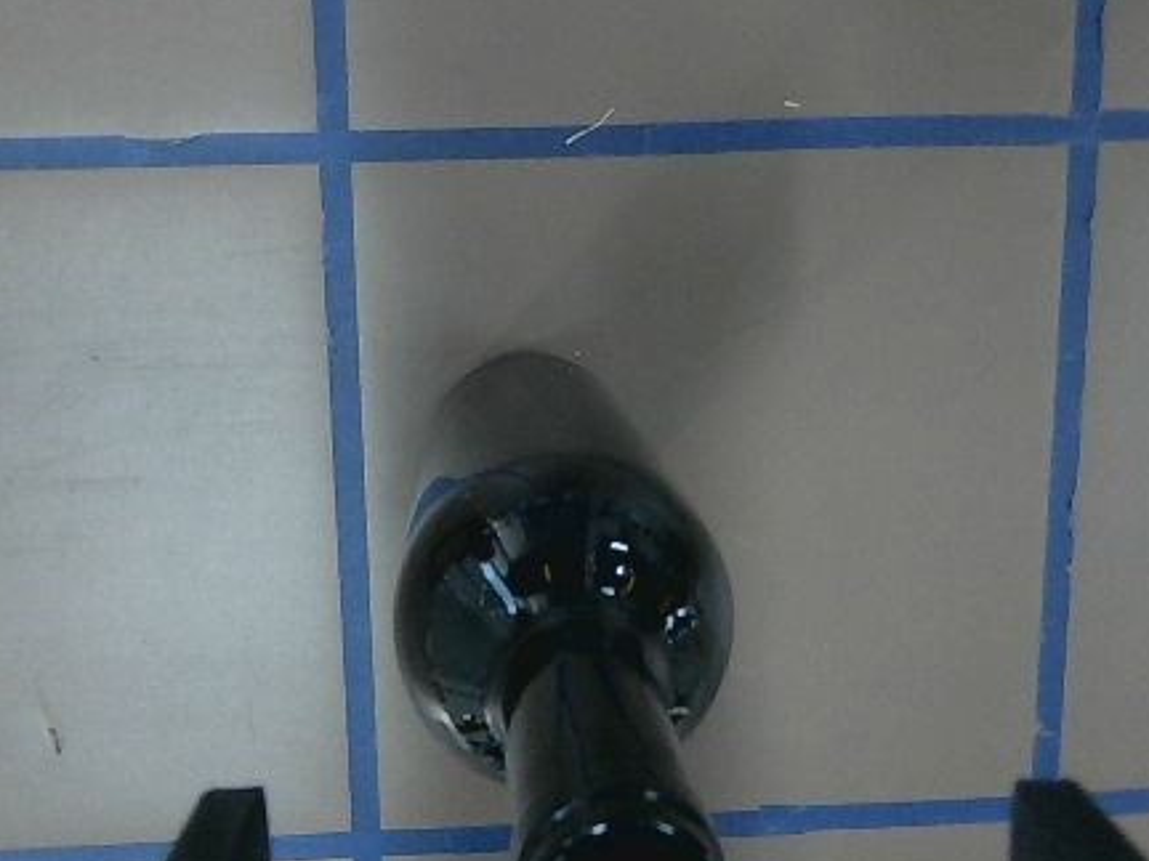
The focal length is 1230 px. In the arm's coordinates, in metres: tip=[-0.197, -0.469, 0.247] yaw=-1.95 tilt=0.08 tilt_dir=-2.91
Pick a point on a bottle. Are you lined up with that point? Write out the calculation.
Bottle: pixel (562, 612)
Where the gripper would land: (611, 727)
Error right in the picture ≈ -0.004 m
Error up in the picture ≈ 0.000 m
Picture right, in the arm's axes = (cos(yaw), sin(yaw)) = (cos(-1.95), sin(-1.95)) = (-0.370, -0.929)
Picture up, in the arm's axes = (-sin(yaw), cos(yaw)) = (0.929, -0.370)
Move = error right × picture right + error up × picture up = -0.004 × (-0.370, -0.929) + 0.000 × (0.929, -0.370) = (0.001, 0.004) m
New position = tip + move = (-0.197, -0.469) + (0.001, 0.004) = (-0.196, -0.465) m
Length of the move = √(0.001² + 0.004²) = 0.004 m
Lined up (within 0.02 m)? 0.004 < 0.02, so yes
